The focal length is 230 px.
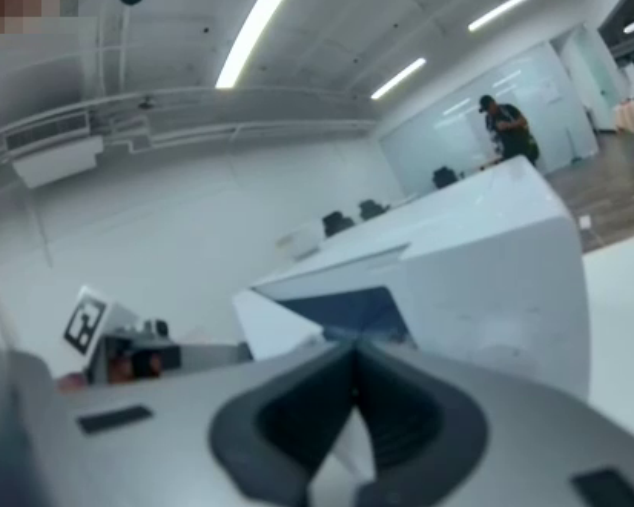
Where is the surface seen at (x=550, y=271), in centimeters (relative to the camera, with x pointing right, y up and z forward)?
(10.8, -1.2, 7.6)

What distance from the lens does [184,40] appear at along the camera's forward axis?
77.44 inches

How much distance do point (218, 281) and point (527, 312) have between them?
3.231 metres

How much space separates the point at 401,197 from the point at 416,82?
2.867 metres

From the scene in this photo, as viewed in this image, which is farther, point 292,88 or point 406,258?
point 292,88

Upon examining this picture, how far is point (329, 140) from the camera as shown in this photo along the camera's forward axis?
4604mm

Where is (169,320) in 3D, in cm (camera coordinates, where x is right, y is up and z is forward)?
(-176.2, -81.2, 257.6)

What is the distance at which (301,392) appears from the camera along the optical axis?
0.075 m

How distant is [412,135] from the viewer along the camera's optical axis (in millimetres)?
4750

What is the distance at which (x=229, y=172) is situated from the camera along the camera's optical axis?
3.328m

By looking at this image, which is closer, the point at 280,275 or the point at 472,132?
the point at 280,275

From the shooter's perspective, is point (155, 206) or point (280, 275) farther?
point (155, 206)

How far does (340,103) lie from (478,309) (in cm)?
578.0

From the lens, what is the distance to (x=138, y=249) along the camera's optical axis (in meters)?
2.525

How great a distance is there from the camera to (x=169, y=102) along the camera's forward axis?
98.98 inches

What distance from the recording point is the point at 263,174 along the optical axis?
3627 millimetres

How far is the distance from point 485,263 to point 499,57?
5.645 metres

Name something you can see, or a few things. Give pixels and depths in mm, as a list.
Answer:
- microwave (472, 275): 107 mm
